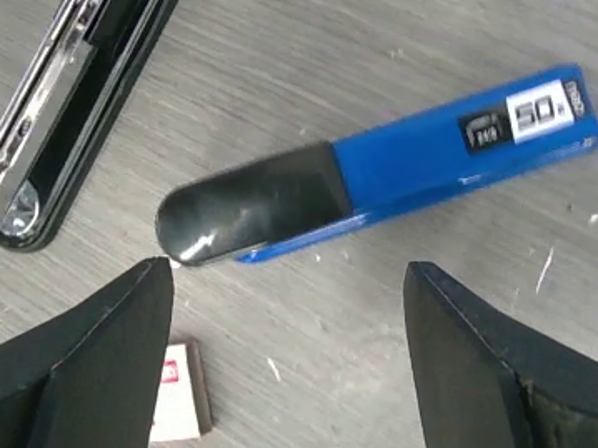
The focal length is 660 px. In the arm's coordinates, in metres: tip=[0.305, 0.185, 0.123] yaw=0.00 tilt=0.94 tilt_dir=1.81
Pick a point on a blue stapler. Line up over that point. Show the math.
Blue stapler: at (418, 162)
Where the gripper would land: (381, 248)
Offset right in the image: about 0.021 m
Offset up in the image: about 0.029 m
Image right, in the arm's axes = (cos(yaw), sin(yaw)) = (cos(0.00), sin(0.00)) = (1.000, 0.000)
Image up, in the arm's axes = (-sin(yaw), cos(yaw)) = (0.000, 1.000)
Move = offset right * image right + offset up * image up = 0.021 * (1.000, 0.000) + 0.029 * (0.000, 1.000) = (0.021, 0.029) m
Goal = tip + move = (0.305, 0.185) + (0.021, 0.029) = (0.326, 0.214) m
Distance to move = sqrt(0.021^2 + 0.029^2) = 0.036 m
Lined up already (within 0.02 m)? 0.036 >= 0.02, so no
